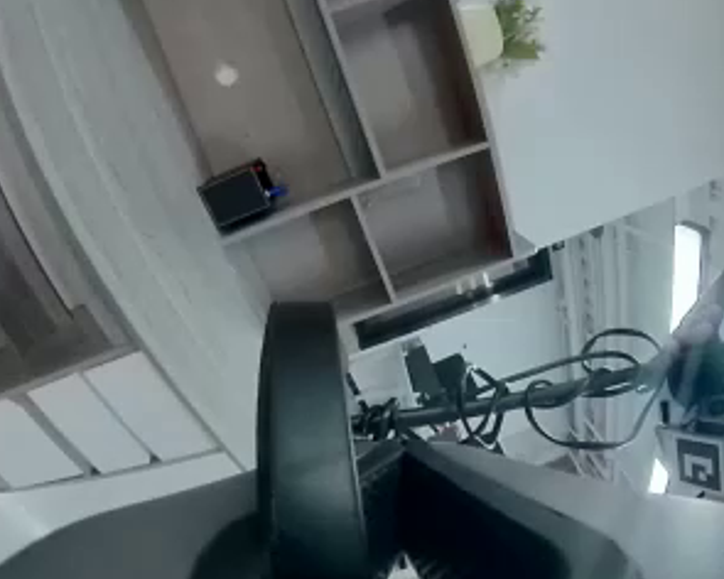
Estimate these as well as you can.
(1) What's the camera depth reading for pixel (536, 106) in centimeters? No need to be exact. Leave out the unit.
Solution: 73
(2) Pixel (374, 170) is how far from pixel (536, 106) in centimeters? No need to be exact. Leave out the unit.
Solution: 42
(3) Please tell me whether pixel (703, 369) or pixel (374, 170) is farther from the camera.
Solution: pixel (374, 170)
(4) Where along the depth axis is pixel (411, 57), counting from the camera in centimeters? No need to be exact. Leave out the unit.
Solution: 67
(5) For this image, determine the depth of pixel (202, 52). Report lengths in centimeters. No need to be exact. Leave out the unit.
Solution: 65
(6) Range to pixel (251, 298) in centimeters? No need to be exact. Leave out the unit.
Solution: 82
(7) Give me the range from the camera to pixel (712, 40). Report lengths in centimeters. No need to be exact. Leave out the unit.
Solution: 62
